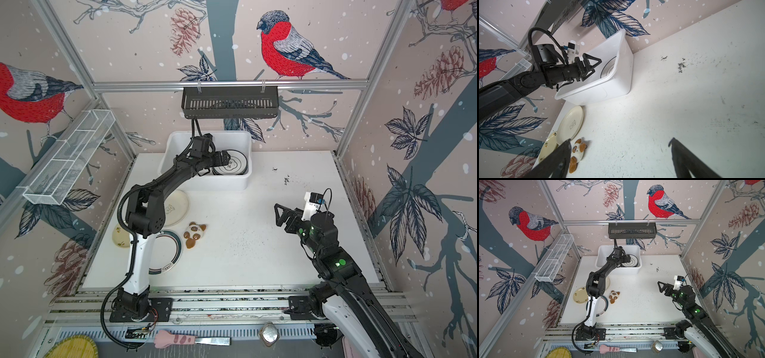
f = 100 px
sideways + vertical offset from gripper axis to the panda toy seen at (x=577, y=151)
Left by 0.166 meters, down by 0.291 meters.

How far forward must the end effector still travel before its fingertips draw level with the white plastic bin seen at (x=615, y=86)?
0.289 meters.

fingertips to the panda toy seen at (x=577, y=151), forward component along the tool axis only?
0.178 meters.

